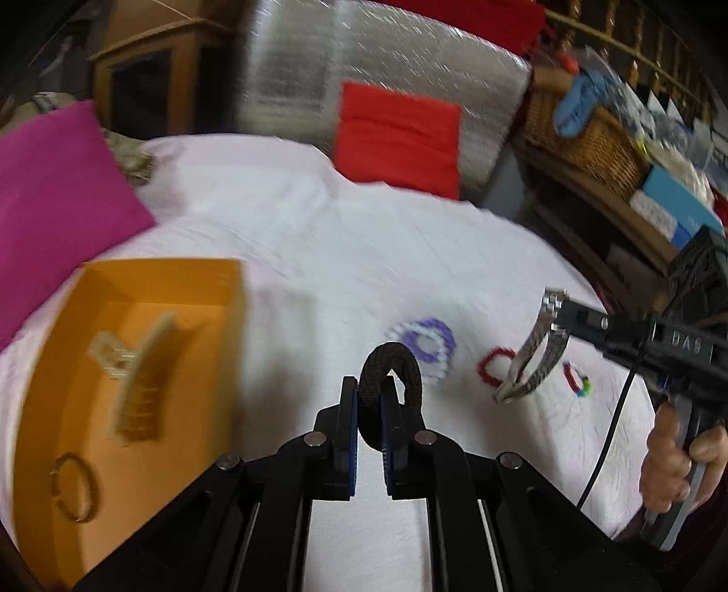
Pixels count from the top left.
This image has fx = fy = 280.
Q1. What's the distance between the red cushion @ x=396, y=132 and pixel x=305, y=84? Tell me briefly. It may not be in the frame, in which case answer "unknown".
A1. It's about 361 mm.

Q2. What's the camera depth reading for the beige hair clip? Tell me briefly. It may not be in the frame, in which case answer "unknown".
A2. The depth is 167 mm.

